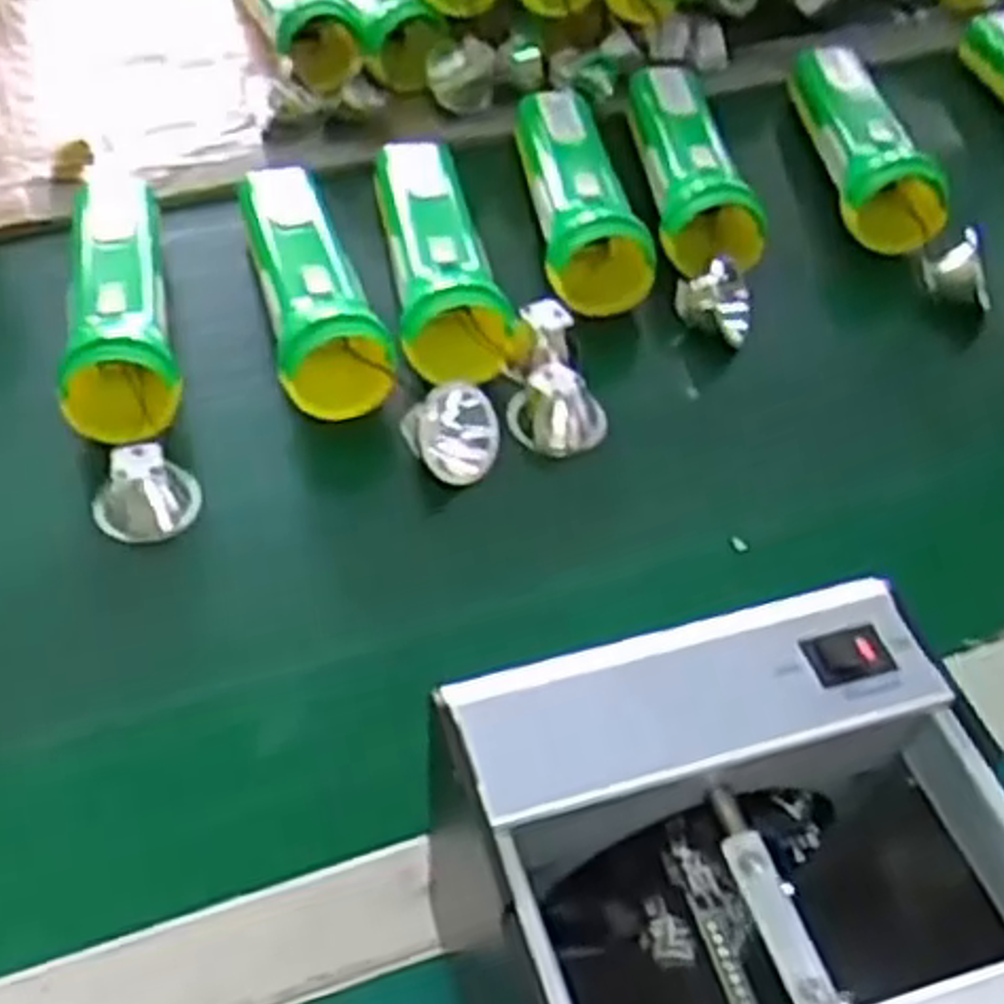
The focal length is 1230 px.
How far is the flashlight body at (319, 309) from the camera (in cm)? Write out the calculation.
Edges: (292, 168), (349, 421)
True span ≈ 12.7 cm
Span in pixels = √((349 - 292)² + (421 - 168)²) = 259 px
Depth = focal length · true span / span in pixels = 1230 · 12.7 / 259 = 60.3 cm
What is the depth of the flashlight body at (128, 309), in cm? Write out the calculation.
Edges: (121, 174), (119, 446)
True span ≈ 13.0 cm
Span in pixels = √((121 - 119)² + (446 - 174)²) = 272 px
Depth = focal length · true span / span in pixels = 1230 · 13.0 / 272 = 58.8 cm
